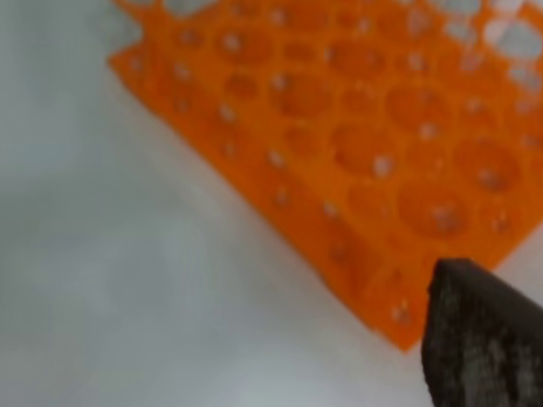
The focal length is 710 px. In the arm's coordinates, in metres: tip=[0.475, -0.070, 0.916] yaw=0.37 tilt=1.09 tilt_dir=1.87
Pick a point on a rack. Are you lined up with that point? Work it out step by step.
Rack: pixel (350, 115)
Spot straight below the gripper: below the image
Offset right in the image ≈ 0.099 m
Offset up in the image ≈ 0.150 m
Image right, in the arm's axes = (cos(yaw), sin(yaw)) = (cos(0.37), sin(0.37)) = (0.932, 0.362)
Image up, in the arm's axes = (-sin(yaw), cos(yaw)) = (-0.362, 0.932)
Move = offset right × image right + offset up × image up = 0.099 × (0.932, 0.362) + 0.150 × (-0.362, 0.932) = (0.038, 0.176) m
Target = tip + move = (0.475, -0.070) + (0.038, 0.176) = (0.513, 0.106) m
Length of the move = √(0.038² + 0.176²) = 0.180 m
Lined up (within 0.02 m)? 0.180 ≥ 0.02, so no
